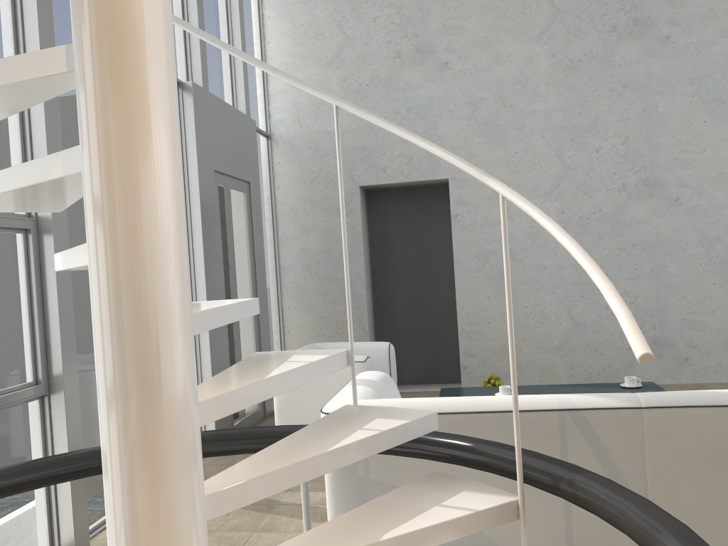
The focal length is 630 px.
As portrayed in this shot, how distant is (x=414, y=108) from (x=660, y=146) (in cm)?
234

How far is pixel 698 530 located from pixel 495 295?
3847 mm

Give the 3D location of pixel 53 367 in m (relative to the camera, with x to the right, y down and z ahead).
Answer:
(-1.45, 0.44, 2.95)

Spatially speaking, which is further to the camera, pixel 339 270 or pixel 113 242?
pixel 339 270

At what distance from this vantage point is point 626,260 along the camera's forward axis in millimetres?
5956

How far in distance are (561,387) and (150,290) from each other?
11.6 ft

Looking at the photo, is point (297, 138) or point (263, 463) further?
point (297, 138)

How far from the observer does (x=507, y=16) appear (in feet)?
20.0

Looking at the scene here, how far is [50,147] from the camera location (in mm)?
2947

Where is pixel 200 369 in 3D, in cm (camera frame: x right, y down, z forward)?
(-119, 70, 456)

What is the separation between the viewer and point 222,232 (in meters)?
5.01

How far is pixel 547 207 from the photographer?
607 cm

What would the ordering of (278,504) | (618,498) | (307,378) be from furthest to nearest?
(278,504) > (307,378) > (618,498)

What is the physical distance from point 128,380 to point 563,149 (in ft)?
18.2

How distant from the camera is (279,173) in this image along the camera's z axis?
6.52m

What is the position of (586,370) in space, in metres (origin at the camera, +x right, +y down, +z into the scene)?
(2.13, 0.94, 6.04)

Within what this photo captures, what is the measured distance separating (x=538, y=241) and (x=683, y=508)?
12.8 feet

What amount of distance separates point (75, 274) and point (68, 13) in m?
1.39

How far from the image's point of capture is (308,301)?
21.3 feet

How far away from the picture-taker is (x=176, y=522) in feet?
4.12

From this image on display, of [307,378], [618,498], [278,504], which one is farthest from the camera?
[278,504]

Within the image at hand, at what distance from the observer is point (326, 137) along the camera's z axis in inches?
253

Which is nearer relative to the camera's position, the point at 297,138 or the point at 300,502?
the point at 300,502
